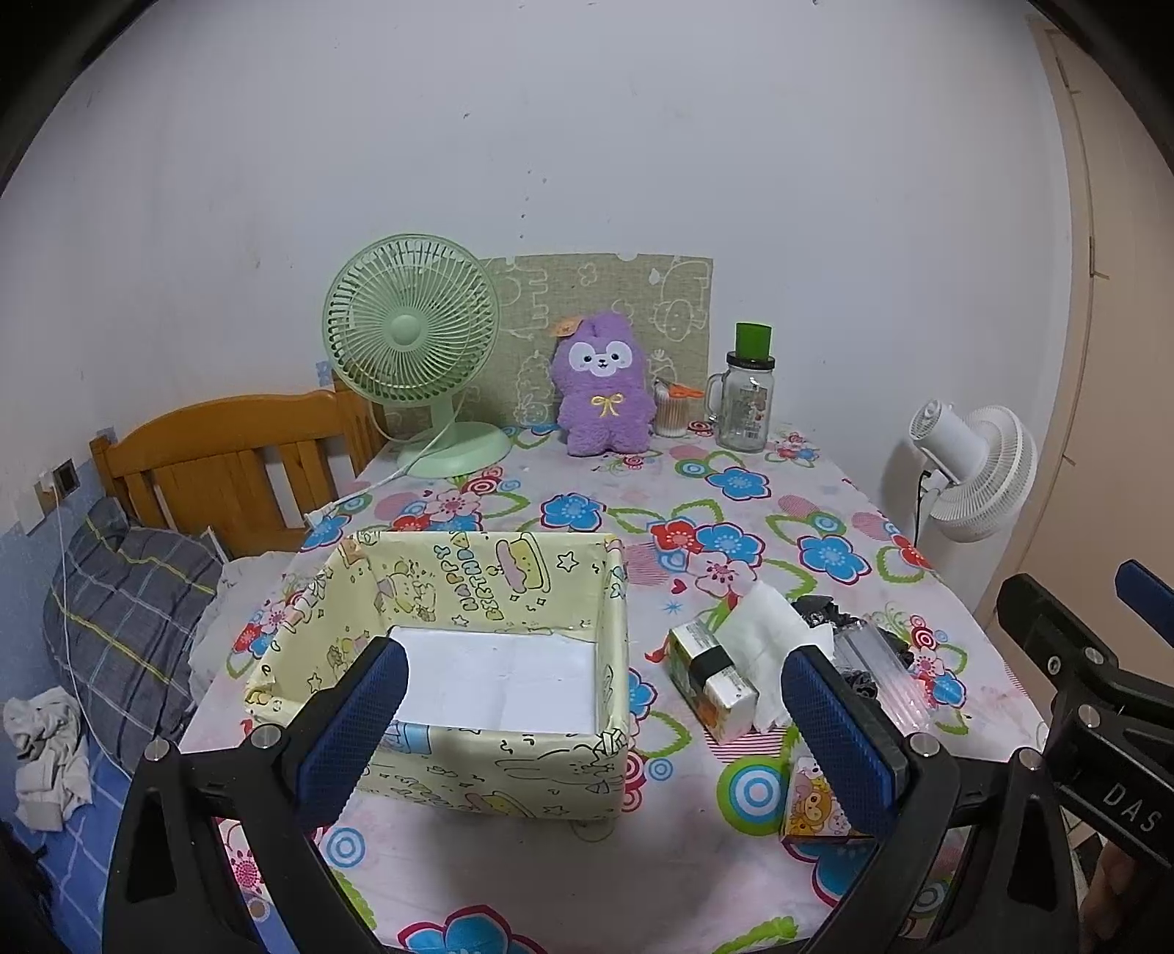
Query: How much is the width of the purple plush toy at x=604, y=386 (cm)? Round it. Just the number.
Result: 13
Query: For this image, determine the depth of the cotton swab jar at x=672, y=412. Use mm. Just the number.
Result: 674
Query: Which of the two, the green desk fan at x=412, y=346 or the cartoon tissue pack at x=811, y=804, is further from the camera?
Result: green desk fan
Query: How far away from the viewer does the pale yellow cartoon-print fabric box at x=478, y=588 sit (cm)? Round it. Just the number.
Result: 30
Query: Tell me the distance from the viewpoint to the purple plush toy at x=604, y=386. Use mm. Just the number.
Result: 612
